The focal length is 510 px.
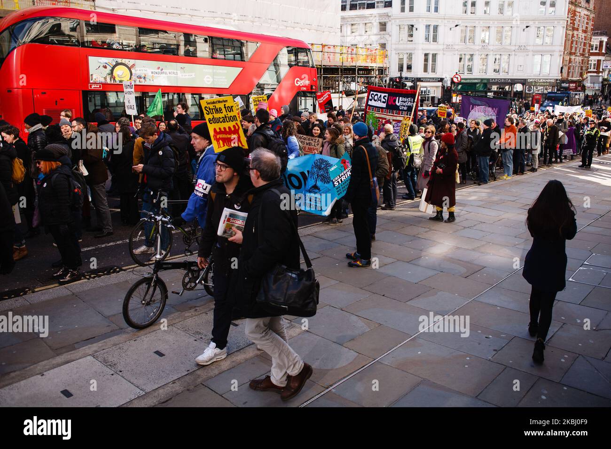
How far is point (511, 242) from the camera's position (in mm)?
8703

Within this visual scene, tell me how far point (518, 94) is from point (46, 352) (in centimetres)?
5853

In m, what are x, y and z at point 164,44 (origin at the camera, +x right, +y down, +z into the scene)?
(-4.21, -5.38, 15.28)

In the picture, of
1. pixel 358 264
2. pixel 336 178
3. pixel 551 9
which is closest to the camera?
pixel 358 264

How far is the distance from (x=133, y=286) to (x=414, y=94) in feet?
28.2

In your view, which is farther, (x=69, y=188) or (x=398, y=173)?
(x=398, y=173)

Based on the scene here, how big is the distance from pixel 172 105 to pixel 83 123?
6441 mm

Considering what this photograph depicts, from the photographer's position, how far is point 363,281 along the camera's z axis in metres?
6.77

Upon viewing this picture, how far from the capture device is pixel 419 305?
5.95 m

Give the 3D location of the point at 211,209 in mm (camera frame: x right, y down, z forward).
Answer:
(-821, -129, 4445)

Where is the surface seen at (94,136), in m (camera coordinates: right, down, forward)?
(-3.66, -1.53, 8.87)

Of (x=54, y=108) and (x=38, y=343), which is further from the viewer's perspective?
(x=54, y=108)

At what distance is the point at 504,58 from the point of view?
185 feet

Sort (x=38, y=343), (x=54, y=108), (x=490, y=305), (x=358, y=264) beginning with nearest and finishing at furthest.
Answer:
(x=38, y=343), (x=490, y=305), (x=358, y=264), (x=54, y=108)

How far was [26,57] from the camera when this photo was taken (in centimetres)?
1253

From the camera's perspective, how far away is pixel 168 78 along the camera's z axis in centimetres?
1554

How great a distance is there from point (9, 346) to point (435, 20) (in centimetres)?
5629

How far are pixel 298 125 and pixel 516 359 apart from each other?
8240mm

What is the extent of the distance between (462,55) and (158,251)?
5640cm

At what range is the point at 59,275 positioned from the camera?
6.54 meters

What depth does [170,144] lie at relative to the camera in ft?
25.5

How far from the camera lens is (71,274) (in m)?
6.57

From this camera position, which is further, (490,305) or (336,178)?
(336,178)
